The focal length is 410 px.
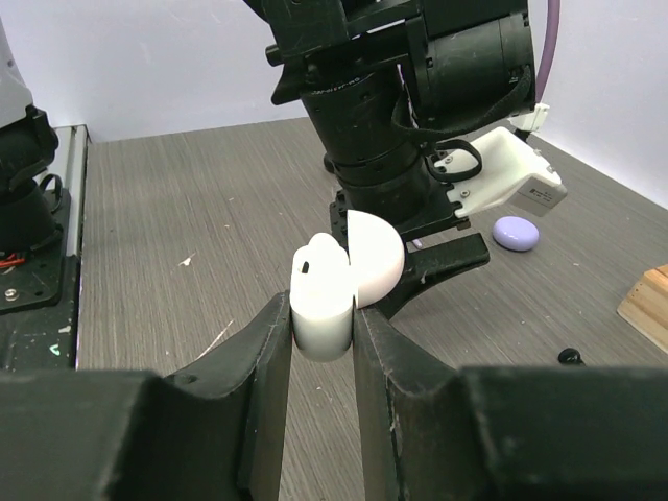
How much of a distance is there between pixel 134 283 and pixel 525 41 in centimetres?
36.5

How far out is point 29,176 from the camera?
363 mm

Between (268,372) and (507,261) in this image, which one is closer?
(268,372)

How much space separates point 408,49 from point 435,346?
9.41 inches

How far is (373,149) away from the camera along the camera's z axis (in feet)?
0.761

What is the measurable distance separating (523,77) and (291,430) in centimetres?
25.6

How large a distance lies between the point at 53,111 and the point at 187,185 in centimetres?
29.0

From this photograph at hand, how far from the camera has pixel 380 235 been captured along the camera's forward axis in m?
0.135

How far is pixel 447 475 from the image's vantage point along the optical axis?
0.045m

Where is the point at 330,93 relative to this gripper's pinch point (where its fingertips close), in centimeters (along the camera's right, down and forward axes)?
(0.3, -10.1, 6.0)

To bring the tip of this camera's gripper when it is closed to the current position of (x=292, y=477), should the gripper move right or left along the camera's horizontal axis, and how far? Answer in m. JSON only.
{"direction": "left", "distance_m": 0.021}

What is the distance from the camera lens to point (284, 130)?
67.0 centimetres

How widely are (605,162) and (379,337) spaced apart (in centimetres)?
69.9

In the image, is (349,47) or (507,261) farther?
(507,261)

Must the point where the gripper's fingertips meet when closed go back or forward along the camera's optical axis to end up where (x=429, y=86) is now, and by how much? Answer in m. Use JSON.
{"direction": "forward", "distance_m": 0.050}

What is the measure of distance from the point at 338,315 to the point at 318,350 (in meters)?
0.013

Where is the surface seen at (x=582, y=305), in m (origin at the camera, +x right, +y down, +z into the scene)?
(0.247, 0.049, 0.395)

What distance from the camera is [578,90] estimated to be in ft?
2.126

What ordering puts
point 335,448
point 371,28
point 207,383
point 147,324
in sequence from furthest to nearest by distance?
1. point 147,324
2. point 335,448
3. point 371,28
4. point 207,383

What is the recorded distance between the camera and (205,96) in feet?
2.241

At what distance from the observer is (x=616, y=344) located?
35.9 centimetres

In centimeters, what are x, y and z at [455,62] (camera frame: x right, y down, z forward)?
(6.0, -9.1, 19.2)

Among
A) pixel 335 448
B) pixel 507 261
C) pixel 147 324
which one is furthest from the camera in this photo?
pixel 507 261

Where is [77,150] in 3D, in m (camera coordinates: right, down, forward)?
(-0.360, -0.150, 0.583)

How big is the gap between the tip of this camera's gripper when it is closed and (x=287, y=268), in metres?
0.269

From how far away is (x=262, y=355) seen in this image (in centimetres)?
9.1

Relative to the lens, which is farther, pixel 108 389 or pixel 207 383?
pixel 207 383
